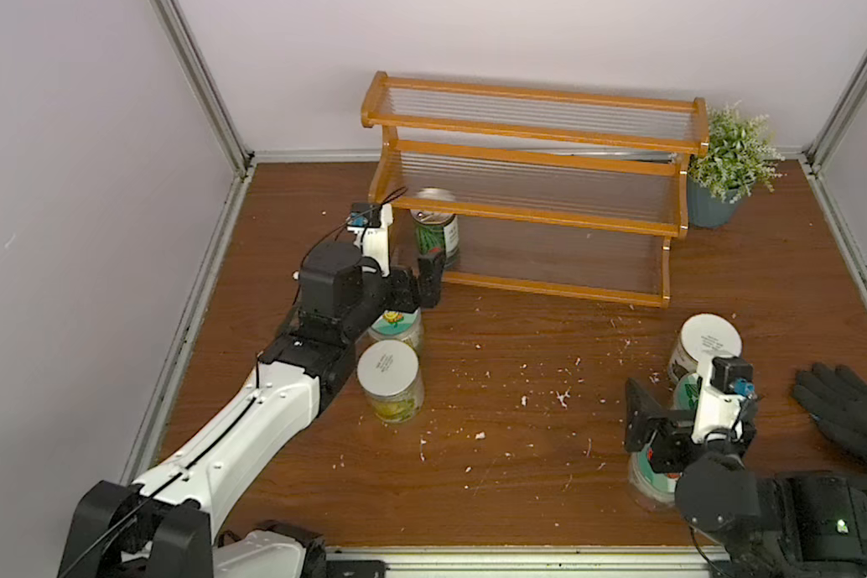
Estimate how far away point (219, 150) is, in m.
1.218
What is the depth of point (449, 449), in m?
0.866
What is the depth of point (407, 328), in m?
0.903
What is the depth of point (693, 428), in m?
0.616
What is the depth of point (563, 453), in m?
0.862
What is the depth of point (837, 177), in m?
1.231
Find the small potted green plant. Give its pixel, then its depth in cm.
(741, 160), 98.1 cm
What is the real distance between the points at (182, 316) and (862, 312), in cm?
118.5
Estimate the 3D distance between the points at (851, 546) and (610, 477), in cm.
38.8
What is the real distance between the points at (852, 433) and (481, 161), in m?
0.675
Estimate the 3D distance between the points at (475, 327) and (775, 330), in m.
0.487
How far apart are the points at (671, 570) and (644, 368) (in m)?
0.271
